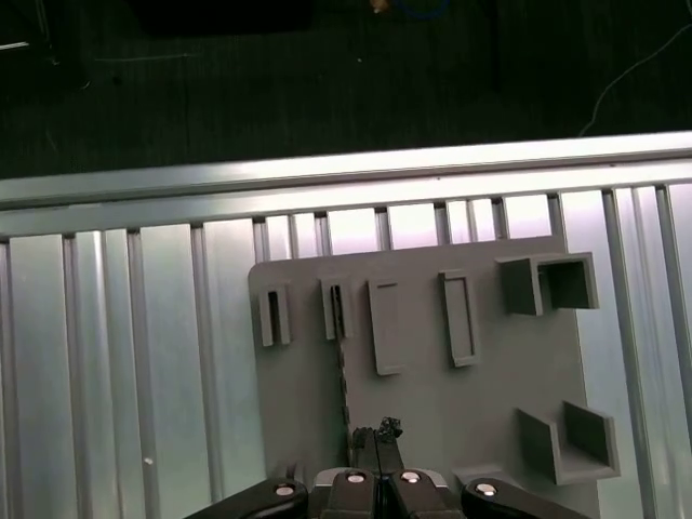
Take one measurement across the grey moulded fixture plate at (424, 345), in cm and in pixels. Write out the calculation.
Physical size ≈ 20.7 cm
Edges: (261, 404), (581, 375)
Apparent size = √((581 − 261)² + (404 − 375)²) = 321 px
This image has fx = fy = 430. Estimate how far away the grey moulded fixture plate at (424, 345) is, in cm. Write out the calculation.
Depth = focal length × physical size ÷ apparent size = 430 × 20.7 ÷ 321 = 27.7 cm
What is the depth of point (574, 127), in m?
1.160
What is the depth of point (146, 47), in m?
1.073
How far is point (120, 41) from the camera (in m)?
1.069
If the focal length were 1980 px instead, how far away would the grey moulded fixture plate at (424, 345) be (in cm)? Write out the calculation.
Depth = focal length × physical size ÷ apparent size = 1980 × 20.7 ÷ 321 = 127.7 cm
